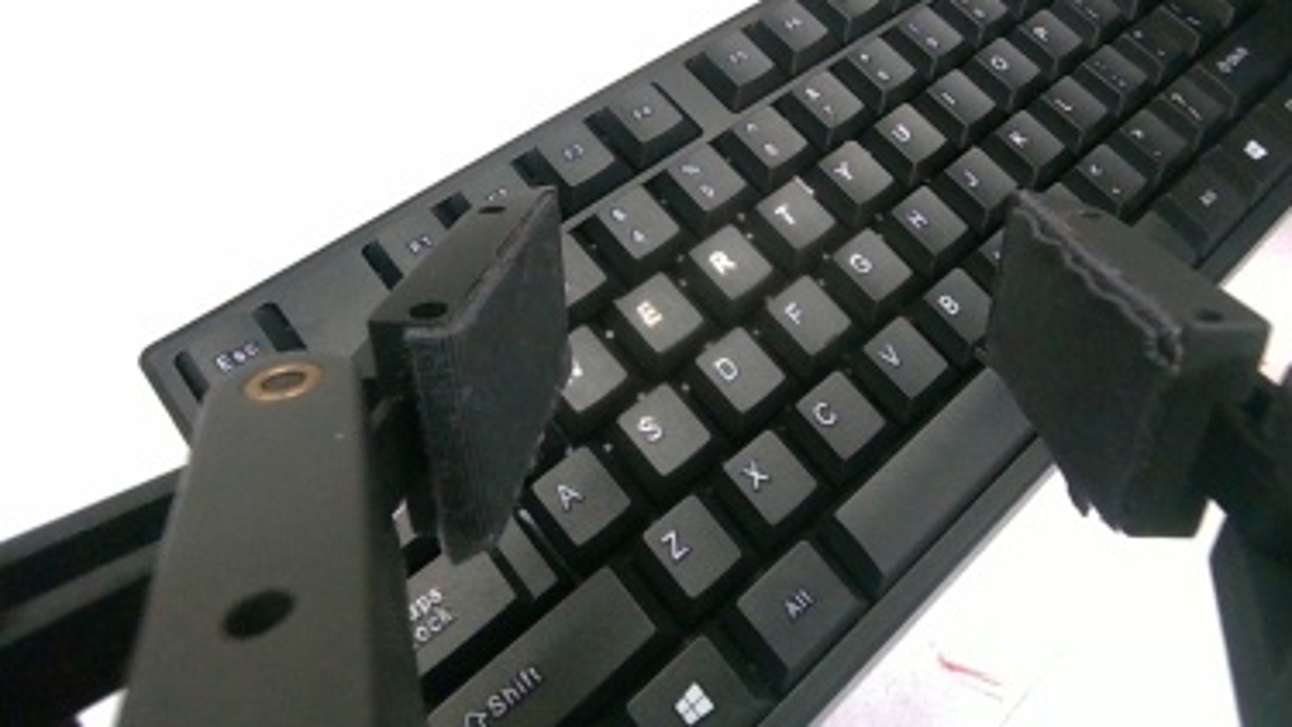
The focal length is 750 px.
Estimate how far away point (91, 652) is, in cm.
6.2
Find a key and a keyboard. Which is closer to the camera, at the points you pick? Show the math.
Key: at (797, 608), depth ≈ 13.0 cm
Keyboard: at (1135, 56), depth ≈ 19.8 cm
Comparison: 13.0 < 19.8
Closer: key
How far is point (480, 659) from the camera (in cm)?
12.3
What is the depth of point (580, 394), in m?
0.14
